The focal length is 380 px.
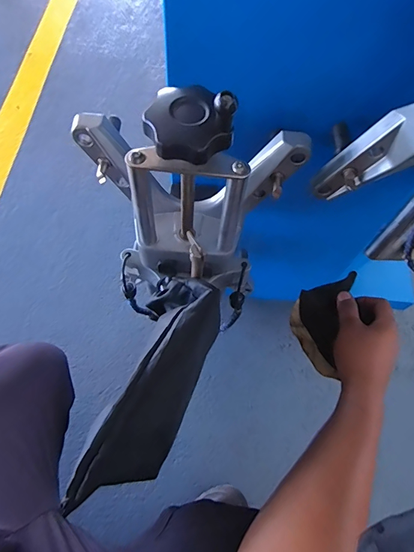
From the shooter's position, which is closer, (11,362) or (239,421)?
(11,362)

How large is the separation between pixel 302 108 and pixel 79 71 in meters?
1.210

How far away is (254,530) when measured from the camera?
0.338m

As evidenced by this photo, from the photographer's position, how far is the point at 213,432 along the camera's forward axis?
0.866 m

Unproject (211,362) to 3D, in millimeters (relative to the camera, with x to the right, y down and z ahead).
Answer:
(11, 207, 912)

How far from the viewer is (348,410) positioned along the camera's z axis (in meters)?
0.400

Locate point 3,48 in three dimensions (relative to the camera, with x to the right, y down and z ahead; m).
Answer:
(-0.745, -0.831, 1.401)

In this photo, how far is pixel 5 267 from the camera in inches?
40.38

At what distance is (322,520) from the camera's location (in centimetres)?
32.7

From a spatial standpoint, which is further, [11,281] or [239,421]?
[11,281]

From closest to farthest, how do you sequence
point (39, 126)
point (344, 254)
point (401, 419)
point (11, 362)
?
1. point (11, 362)
2. point (344, 254)
3. point (401, 419)
4. point (39, 126)

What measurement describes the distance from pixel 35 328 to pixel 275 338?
602 mm

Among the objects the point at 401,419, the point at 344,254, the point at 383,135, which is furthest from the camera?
the point at 401,419

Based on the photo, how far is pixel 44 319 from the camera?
3.191ft

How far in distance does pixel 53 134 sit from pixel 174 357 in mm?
1079

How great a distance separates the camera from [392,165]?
0.376 metres

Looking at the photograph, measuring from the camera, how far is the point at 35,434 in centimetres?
55.3

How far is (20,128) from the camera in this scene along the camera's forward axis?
48.34 inches

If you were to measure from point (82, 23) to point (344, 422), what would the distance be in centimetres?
167.9

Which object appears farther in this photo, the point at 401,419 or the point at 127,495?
the point at 401,419

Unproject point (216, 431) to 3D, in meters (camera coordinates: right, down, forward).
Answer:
(0.022, 0.351, 0.866)

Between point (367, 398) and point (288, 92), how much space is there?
353mm

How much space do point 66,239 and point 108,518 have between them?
69.0 centimetres
